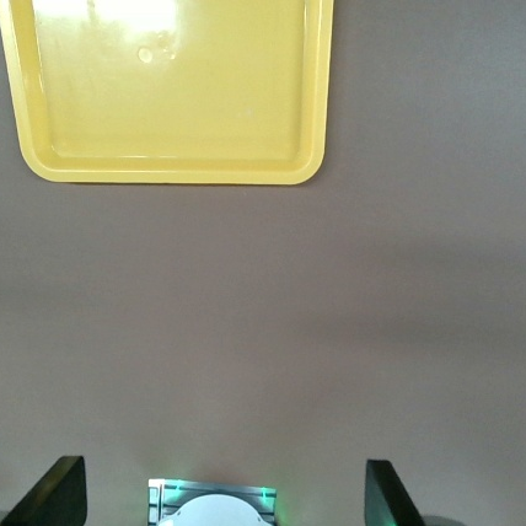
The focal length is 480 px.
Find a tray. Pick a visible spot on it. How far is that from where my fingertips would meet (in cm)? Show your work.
Where the fingertips would meet: pixel (229, 470), depth ≈ 16.4 cm
Tray: pixel (137, 91), depth ≈ 52.1 cm
Forward = object depth - fingertip depth = 52.1 - 16.4 = 35.7 cm
Right of the fingertips ≈ -12.6 cm
Down from the fingertips ≈ -28.6 cm
Straight-line distance = √(forward² + right² + down²) = √(35.7² + (-12.6)² + (-28.6)²) = 47.4 cm
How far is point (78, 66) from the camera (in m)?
0.511
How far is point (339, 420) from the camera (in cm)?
68.6
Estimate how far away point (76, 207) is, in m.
0.569
